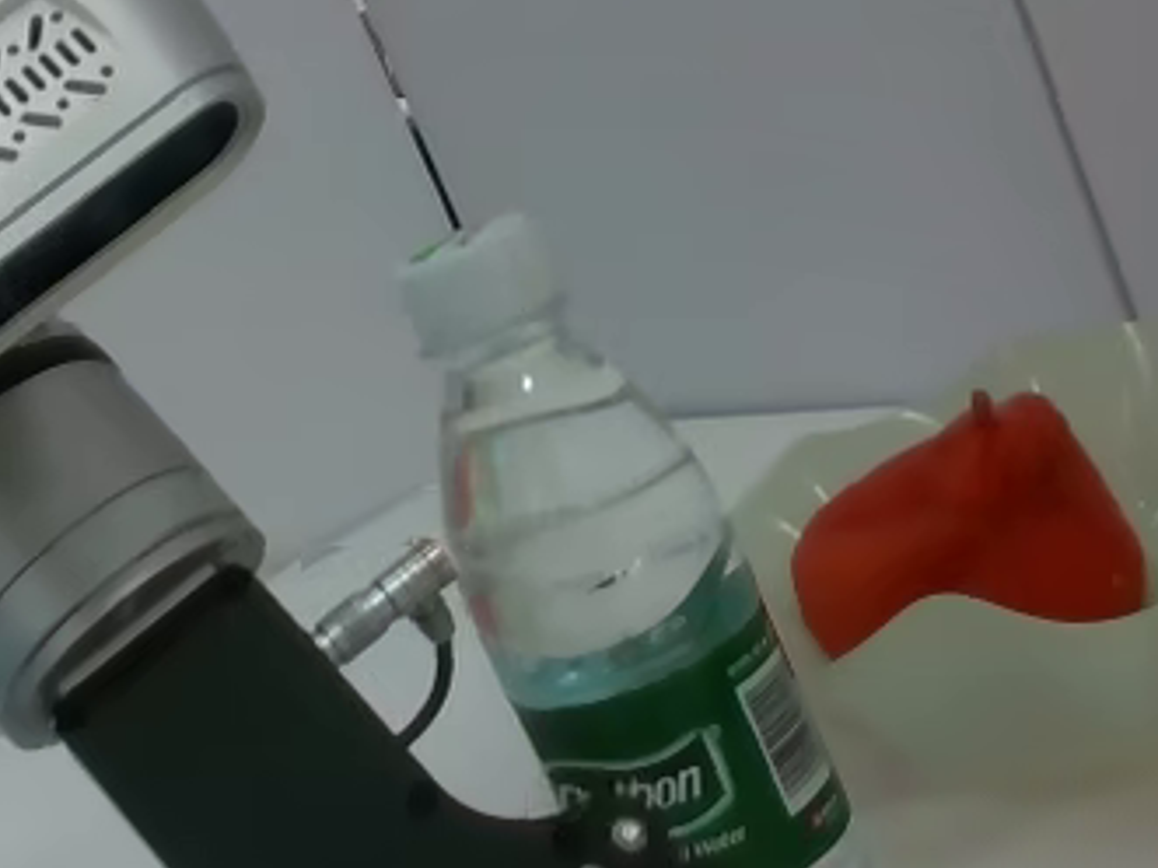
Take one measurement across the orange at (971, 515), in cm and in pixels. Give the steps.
Physical span ≈ 8.1 cm
Opposite edges: (797, 539), (1113, 497)
Apparent span = √((1113 − 797)² + (539 − 497)²) = 319 px
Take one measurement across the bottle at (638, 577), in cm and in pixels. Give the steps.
Physical span ≈ 5.8 cm
Opposite edges: (484, 643), (732, 538)
Apparent span = √((732 − 484)² + (643 − 538)²) = 269 px
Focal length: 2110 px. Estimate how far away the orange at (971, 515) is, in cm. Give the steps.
Depth = focal length × physical span ÷ apparent span = 2110 × 8.1 ÷ 319 = 53.6 cm
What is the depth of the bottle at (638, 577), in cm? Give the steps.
Depth = focal length × physical span ÷ apparent span = 2110 × 5.8 ÷ 269 = 45.5 cm
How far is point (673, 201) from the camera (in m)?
0.92
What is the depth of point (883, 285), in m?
0.83
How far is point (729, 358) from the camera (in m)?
0.95
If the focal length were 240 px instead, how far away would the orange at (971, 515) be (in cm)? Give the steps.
Depth = focal length × physical span ÷ apparent span = 240 × 8.1 ÷ 319 = 6.1 cm
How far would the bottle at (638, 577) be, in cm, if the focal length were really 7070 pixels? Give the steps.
Depth = focal length × physical span ÷ apparent span = 7070 × 5.8 ÷ 269 = 152.4 cm
